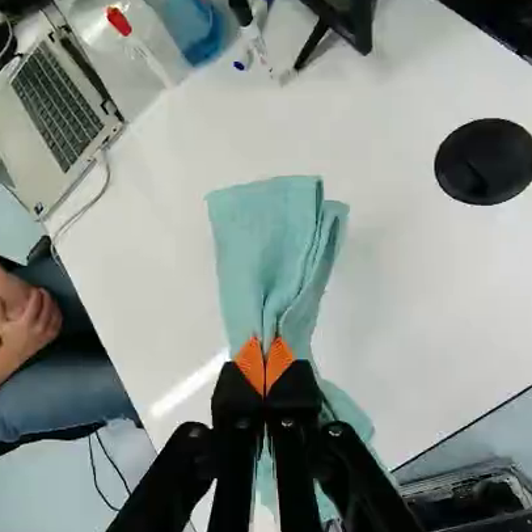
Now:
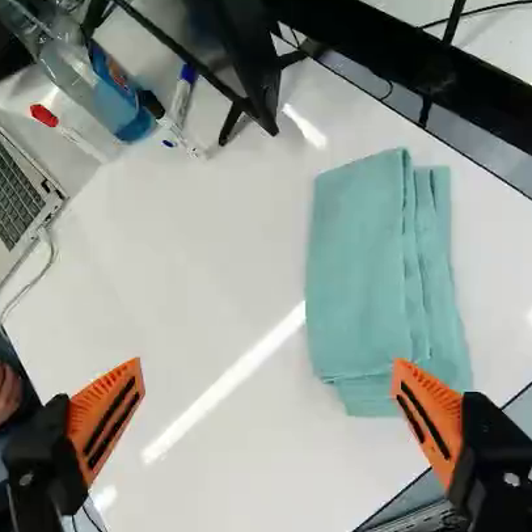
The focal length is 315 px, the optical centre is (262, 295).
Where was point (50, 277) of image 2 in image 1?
[106, 202]
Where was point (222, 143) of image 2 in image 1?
[298, 68]
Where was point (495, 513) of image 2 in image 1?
on the gripper
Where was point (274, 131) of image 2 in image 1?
[367, 50]
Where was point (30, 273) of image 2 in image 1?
[86, 196]
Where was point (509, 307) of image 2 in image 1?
out of view
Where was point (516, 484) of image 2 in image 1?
on the gripper
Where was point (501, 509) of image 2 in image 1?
on the gripper
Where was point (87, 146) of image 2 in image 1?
[154, 63]
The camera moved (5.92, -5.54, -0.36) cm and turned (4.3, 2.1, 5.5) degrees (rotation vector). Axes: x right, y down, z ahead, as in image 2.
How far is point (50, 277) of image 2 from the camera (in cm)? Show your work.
Same point in image 1: (106, 202)
Lens distortion: small
Without the rotation = (106, 202) rotated by (-4.3, -2.1, -5.5) degrees = (87, 241)
Disparity in x = 87 - 50 = 37 px
Pixels from centre = 87 - 262 = -175 px
Depth = (focal length * move right - pixels from centre * move ahead) / disparity = (315 * 5.92 - (-175) * (-0.36)) / 37 = (1864.8 - 63) / 37 = 1801.8 / 37 = 48.7 cm
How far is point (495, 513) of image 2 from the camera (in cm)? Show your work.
Same point in image 1: it moves with the camera, so can't triangulate
Depth by eye ~ 9.4 cm
